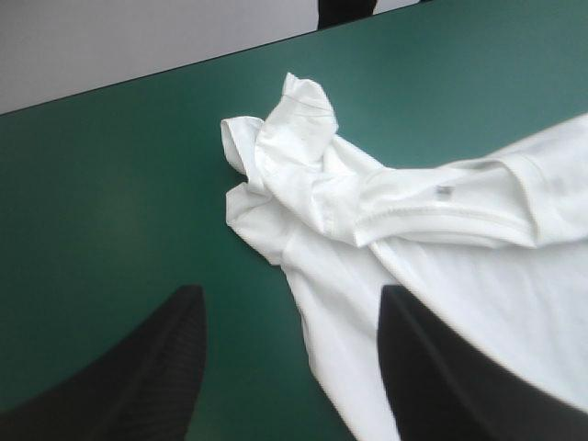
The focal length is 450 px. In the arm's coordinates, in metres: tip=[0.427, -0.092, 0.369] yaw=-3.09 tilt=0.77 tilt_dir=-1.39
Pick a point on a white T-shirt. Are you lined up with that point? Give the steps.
White T-shirt: at (482, 236)
Where the gripper would land if lowered vertically: (337, 365)
Error right in the image ≈ 0.128 m
Error up in the image ≈ 0.099 m
Image right, in the arm's axes = (cos(yaw), sin(yaw)) = (cos(-3.09), sin(-3.09)) = (-0.999, -0.052)
Image up, in the arm's axes = (-sin(yaw), cos(yaw)) = (0.052, -0.999)
Move = error right × image right + error up × image up = 0.128 × (-0.999, -0.052) + 0.099 × (0.052, -0.999) = (-0.123, -0.106) m
Goal = tip + move = (0.427, -0.092) + (-0.123, -0.106) = (0.304, -0.198) m
Distance to move = √((-0.123)² + (-0.106)²) = 0.162 m
Lined up (within 0.02 m)? 0.162 ≥ 0.02, so no
